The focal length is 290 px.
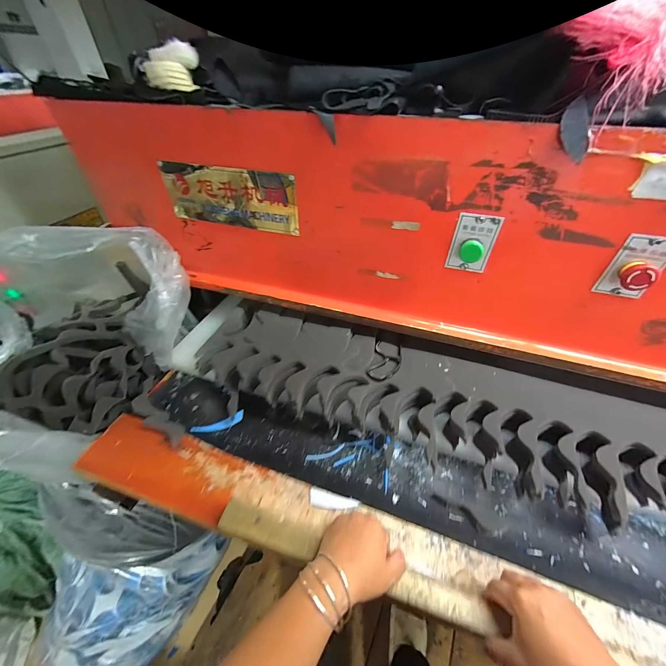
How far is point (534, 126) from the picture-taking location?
1.104 ft

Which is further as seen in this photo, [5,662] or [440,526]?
[5,662]

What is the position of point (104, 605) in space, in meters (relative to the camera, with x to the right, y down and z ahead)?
(-0.632, 0.755, 0.794)

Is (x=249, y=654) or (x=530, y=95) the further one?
(x=530, y=95)

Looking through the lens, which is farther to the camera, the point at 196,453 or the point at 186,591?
the point at 186,591

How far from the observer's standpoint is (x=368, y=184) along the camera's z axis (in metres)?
0.437

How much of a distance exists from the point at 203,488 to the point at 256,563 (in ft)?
2.893

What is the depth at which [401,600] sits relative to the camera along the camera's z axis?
35.0 cm

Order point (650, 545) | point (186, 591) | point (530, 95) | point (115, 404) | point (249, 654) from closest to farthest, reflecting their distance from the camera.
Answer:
point (249, 654), point (530, 95), point (650, 545), point (115, 404), point (186, 591)

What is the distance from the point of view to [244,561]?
1182mm

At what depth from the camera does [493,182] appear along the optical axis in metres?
0.387

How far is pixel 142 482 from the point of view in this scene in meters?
0.486

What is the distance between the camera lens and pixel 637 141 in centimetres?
31.9

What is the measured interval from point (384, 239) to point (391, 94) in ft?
0.638

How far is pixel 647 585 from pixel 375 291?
0.578m

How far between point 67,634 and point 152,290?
100.6cm

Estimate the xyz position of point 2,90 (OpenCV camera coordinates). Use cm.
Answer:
(-125.3, -91.9, 108.9)

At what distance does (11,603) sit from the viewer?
35.77 inches

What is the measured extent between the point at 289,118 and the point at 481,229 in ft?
1.067

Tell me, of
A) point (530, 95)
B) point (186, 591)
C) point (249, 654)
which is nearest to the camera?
point (249, 654)

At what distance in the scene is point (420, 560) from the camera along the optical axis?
0.410 m

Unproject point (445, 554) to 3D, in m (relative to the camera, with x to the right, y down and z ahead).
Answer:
(0.162, 0.321, 0.415)

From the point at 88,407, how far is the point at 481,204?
0.778m
